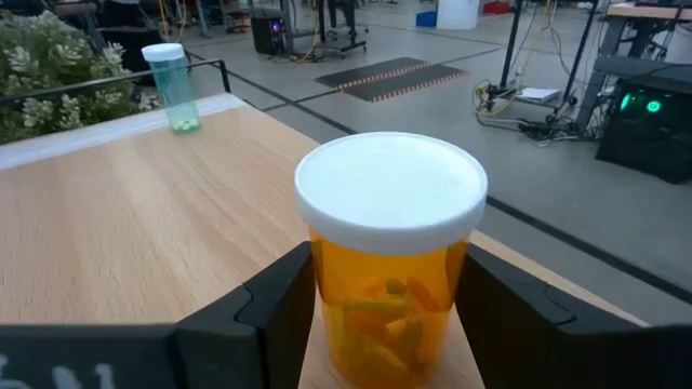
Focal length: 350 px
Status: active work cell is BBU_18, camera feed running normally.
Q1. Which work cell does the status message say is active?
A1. The active work cell is BBU_18.

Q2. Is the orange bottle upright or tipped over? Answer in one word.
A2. Upright

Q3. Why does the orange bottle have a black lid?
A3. Its lid is white, not black.

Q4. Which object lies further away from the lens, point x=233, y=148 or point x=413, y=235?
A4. point x=233, y=148

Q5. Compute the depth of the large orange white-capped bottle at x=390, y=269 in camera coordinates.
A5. roughly 0.083 meters

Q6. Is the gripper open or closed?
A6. The gripper is partly open, with a finger on each side of the orange bottle.

